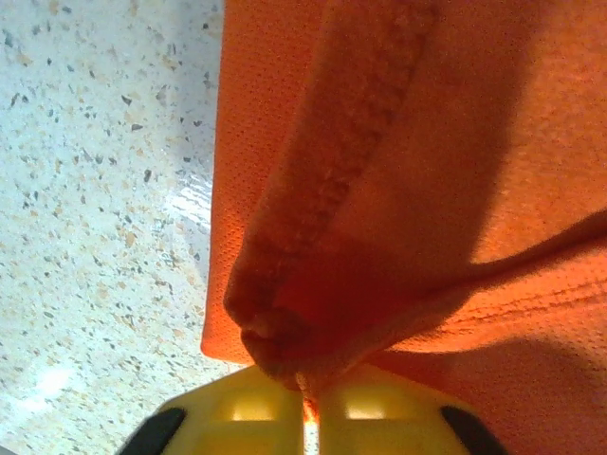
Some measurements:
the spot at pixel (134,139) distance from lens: 4.3 inches
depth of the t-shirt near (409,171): 3.4 inches
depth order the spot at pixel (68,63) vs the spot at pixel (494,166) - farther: the spot at pixel (68,63)
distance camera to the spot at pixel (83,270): 5.3 inches
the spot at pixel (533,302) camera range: 3.5 inches
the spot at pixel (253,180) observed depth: 3.9 inches
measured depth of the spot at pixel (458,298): 3.6 inches
